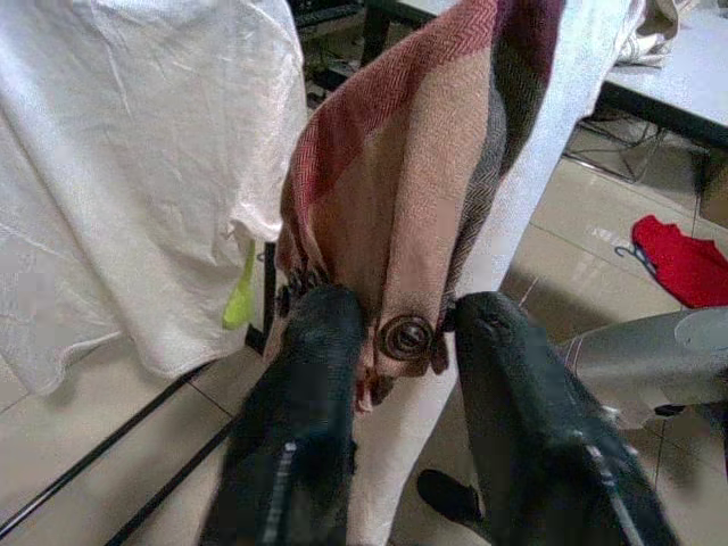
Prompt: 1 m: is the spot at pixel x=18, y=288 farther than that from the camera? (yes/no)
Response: no

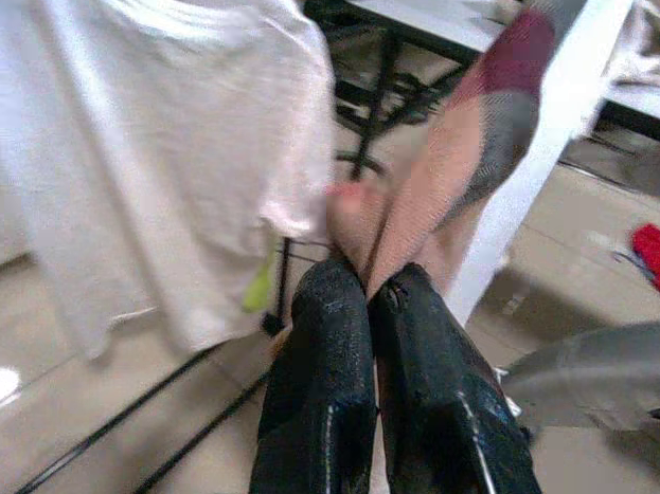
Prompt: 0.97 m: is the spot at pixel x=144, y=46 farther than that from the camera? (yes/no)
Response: no

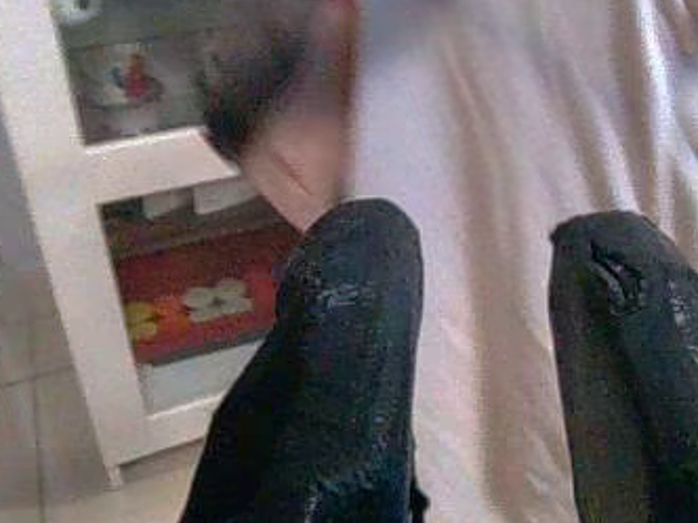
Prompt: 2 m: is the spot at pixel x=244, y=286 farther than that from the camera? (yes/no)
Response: no

